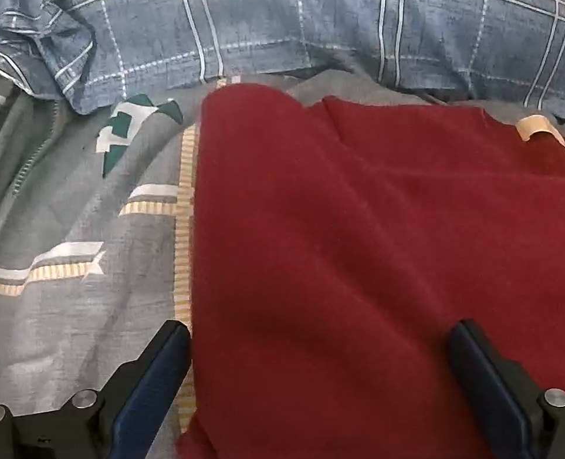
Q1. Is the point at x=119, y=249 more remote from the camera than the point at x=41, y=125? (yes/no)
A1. no

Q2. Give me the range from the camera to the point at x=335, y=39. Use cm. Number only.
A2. 23.6

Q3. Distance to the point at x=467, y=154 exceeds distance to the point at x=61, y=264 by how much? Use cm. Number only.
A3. 2.4

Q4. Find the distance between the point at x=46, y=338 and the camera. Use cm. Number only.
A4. 13.0

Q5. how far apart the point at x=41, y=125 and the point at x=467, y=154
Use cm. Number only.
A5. 29.3

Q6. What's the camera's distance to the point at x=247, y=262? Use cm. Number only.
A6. 11.3

